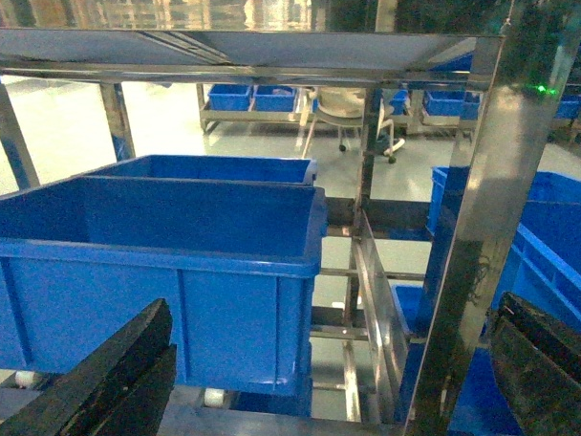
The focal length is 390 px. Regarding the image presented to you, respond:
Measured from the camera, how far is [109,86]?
938 mm

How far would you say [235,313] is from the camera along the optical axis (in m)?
0.39

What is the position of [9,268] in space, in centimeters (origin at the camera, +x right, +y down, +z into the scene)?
(-29.6, 5.3, 41.0)

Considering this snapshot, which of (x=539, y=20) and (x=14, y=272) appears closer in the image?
(x=539, y=20)

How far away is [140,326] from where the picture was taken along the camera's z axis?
85 millimetres

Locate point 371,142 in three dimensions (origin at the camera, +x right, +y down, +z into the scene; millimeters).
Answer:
(200, -187, 961)

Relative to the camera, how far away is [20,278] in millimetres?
413

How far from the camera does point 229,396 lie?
436 mm

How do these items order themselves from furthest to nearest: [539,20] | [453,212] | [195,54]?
[195,54] → [453,212] → [539,20]

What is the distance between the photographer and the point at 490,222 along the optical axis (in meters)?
0.24

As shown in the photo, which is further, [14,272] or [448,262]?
[14,272]

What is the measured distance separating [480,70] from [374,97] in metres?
0.73

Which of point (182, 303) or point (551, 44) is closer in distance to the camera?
point (551, 44)

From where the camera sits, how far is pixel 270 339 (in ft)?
1.31

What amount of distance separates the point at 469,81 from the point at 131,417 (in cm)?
22.9

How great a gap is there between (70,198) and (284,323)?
20.38 inches

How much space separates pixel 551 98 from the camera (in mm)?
196

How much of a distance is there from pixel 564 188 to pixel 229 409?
0.94 metres

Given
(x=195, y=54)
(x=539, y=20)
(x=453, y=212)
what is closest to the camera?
(x=539, y=20)

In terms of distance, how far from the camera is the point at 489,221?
0.773ft

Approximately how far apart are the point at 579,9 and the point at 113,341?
229 millimetres

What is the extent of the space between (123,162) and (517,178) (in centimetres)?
90.1

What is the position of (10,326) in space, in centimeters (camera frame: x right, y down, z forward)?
(-31.2, 12.2, 43.4)
